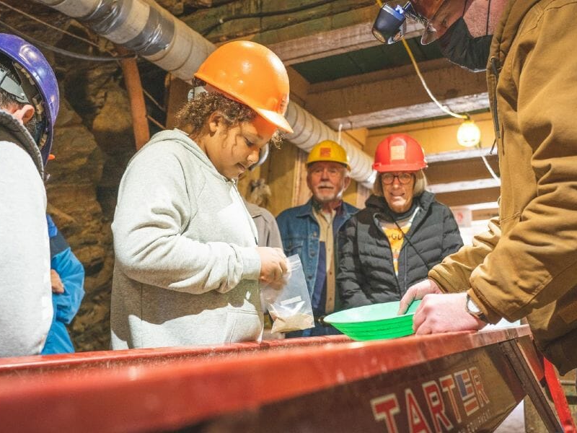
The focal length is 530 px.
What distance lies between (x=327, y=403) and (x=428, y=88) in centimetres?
631

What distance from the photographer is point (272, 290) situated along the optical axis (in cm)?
214

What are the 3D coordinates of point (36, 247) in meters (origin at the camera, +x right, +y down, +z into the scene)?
(-0.60, 0.07, 1.24)

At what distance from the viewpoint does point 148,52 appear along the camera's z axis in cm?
411

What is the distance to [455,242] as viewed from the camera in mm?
3915

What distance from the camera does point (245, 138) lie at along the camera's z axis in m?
2.21

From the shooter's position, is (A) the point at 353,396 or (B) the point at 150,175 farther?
(B) the point at 150,175

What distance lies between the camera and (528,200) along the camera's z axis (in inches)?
59.7

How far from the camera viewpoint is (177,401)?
0.50 metres

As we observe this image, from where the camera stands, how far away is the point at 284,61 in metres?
5.30

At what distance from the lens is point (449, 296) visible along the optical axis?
1.55 metres

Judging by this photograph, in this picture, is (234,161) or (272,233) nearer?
(234,161)

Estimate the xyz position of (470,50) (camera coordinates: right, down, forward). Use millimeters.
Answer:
(662, -604, 1924)

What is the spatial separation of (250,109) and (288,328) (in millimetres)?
926

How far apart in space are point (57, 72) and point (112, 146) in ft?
3.15

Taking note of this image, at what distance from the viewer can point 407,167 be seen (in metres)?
4.37

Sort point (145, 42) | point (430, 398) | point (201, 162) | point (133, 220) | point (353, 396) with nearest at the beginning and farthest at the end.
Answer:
point (353, 396)
point (430, 398)
point (133, 220)
point (201, 162)
point (145, 42)

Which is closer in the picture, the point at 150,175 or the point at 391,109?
the point at 150,175

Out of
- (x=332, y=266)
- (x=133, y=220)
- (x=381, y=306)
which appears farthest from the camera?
(x=332, y=266)

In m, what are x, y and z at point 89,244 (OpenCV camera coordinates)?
(-2.05, 0.29, 5.39)

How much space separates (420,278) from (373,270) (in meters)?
0.35

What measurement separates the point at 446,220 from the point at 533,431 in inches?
63.1

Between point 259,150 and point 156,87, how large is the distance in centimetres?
396
